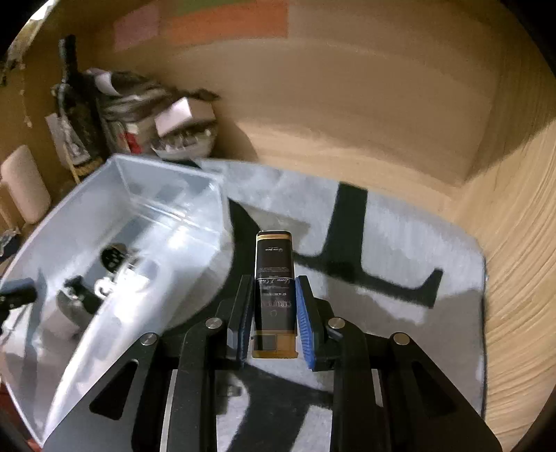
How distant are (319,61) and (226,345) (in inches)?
12.68

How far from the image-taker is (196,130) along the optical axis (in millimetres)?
297

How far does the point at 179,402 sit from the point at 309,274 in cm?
16.6

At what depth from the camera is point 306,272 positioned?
7.73 inches

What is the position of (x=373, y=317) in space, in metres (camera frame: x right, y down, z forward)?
(0.090, 0.077, 0.164)

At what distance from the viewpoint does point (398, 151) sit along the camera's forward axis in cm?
26.9

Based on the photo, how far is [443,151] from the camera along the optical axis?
0.232 m

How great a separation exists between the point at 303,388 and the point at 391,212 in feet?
0.732

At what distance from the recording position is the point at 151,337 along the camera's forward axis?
0.065m

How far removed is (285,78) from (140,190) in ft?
0.817

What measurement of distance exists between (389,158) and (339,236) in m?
0.169

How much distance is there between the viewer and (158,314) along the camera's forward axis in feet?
0.464

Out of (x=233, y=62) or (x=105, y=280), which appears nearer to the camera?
(x=105, y=280)

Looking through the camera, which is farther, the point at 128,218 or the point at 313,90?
the point at 313,90

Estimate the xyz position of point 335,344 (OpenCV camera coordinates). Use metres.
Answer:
(0.024, 0.042, 0.070)

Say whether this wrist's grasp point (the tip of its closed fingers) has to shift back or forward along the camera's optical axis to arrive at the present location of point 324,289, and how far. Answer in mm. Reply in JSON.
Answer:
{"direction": "forward", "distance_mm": 55}

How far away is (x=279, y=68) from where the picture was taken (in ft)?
0.800

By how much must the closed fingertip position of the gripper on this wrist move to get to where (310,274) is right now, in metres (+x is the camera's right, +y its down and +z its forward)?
(0.035, 0.003, 0.065)

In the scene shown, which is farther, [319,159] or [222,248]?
[319,159]

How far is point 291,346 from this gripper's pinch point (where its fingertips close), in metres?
0.039

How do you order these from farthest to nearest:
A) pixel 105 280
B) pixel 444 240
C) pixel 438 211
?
pixel 438 211, pixel 444 240, pixel 105 280

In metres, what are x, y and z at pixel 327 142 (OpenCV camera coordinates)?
(0.085, -0.137, 0.303)

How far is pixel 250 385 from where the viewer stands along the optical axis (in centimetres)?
12.6

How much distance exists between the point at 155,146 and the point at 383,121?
0.349 metres

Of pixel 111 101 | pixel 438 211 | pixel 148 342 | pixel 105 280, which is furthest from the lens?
pixel 438 211

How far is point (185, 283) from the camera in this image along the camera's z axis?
181 millimetres

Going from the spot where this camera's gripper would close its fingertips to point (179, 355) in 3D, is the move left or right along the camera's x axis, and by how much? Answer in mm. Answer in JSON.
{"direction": "left", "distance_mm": 35}
